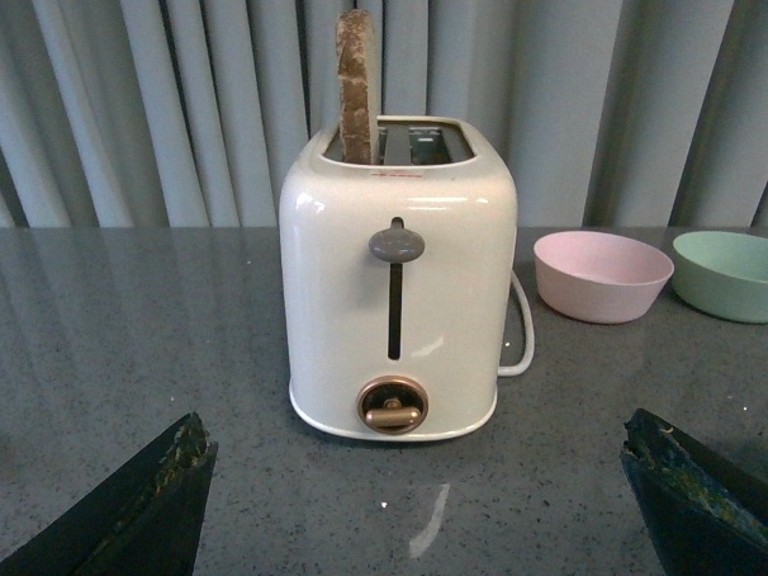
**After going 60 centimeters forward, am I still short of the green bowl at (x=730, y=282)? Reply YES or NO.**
NO

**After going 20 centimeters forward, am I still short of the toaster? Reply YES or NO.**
NO

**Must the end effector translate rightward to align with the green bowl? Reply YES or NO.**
YES

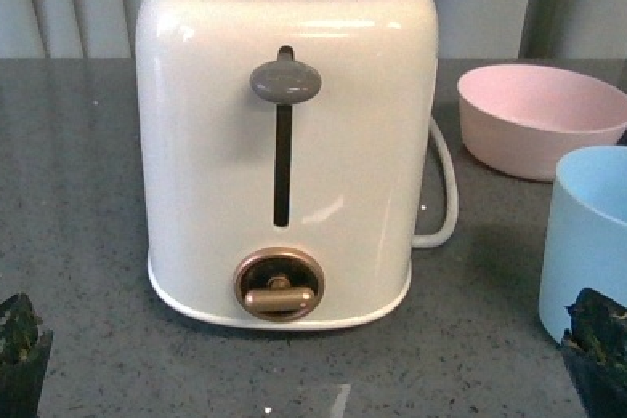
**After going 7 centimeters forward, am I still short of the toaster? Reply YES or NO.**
YES

